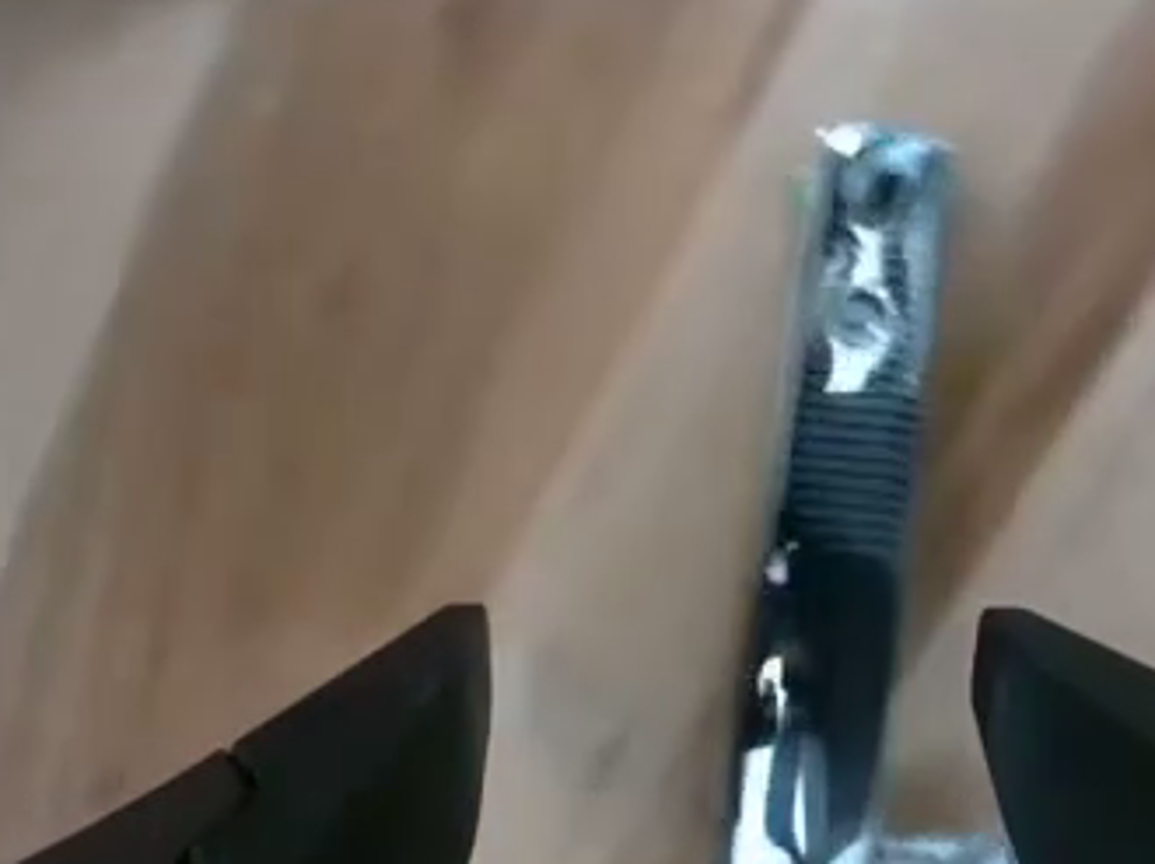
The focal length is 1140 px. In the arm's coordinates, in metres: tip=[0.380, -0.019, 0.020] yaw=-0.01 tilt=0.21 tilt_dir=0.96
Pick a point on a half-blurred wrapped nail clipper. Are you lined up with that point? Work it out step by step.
Half-blurred wrapped nail clipper: pixel (841, 505)
Going straight down, the gripper lands at: (718, 647)
Gap right in the image ≈ 0.010 m
Gap up in the image ≈ 0.016 m
Image right, in the arm's axes = (cos(yaw), sin(yaw)) = (cos(-0.01), sin(-0.01)) = (1.000, -0.010)
Image up, in the arm's axes = (-sin(yaw), cos(yaw)) = (0.010, 1.000)
Move = gap right × image right + gap up × image up = 0.010 × (1.000, -0.010) + 0.016 × (0.010, 1.000) = (0.010, 0.016) m
Goal = tip + move = (0.380, -0.019) + (0.010, 0.016) = (0.390, -0.003) m
Distance to move = √(0.010² + 0.016²) = 0.019 m
Lined up (within 0.02 m)? 0.019 < 0.02, so yes
